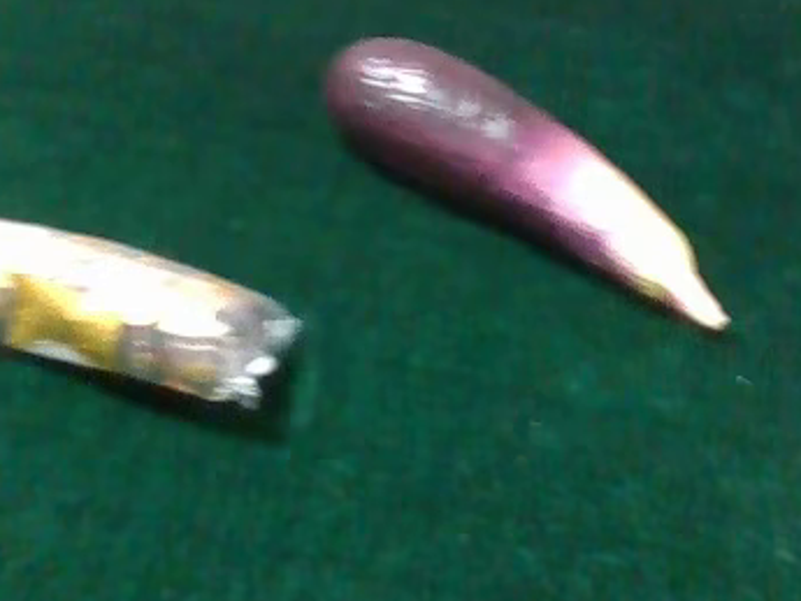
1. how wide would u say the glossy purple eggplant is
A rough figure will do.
4 cm
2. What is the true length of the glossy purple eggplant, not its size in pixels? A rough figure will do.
15 cm
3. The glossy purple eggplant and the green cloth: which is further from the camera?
the glossy purple eggplant
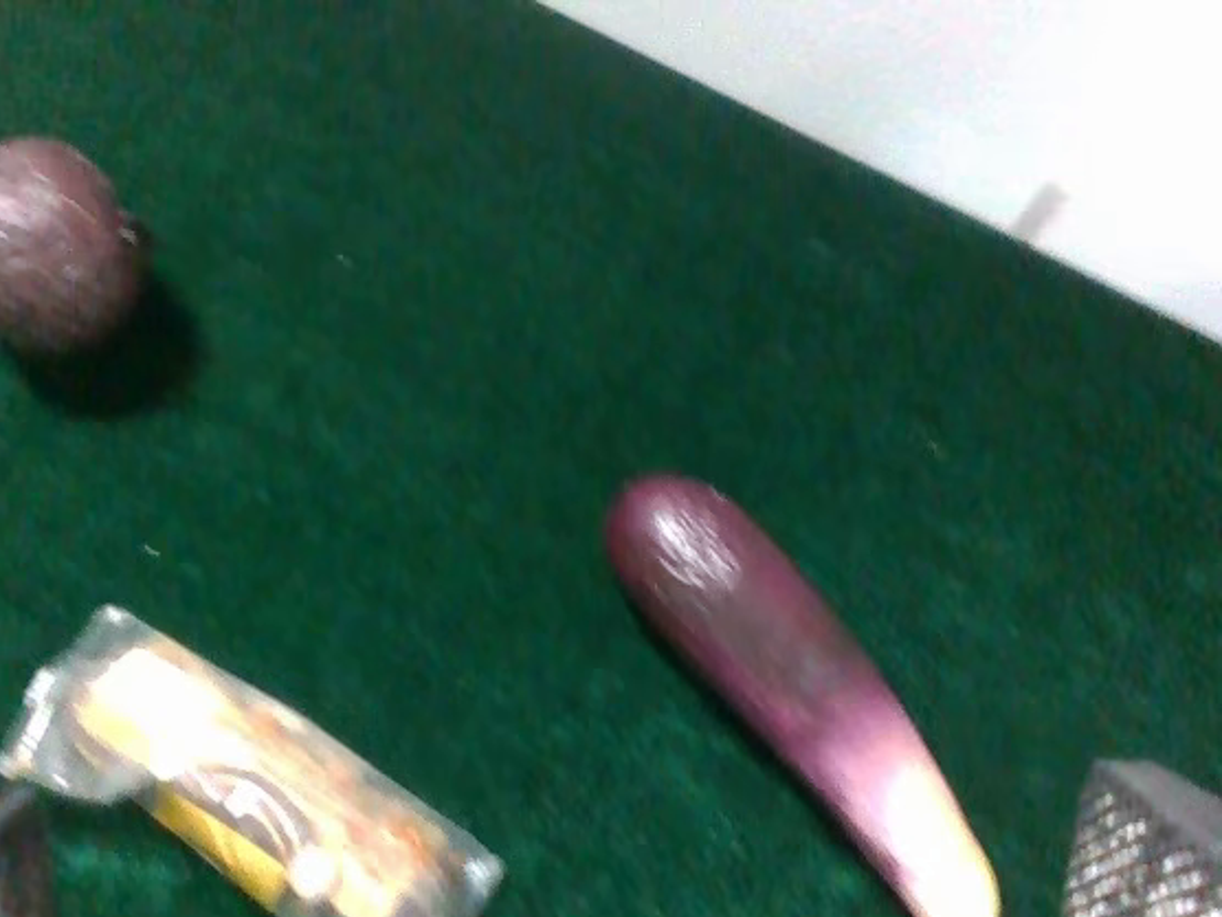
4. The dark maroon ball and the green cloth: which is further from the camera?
the green cloth
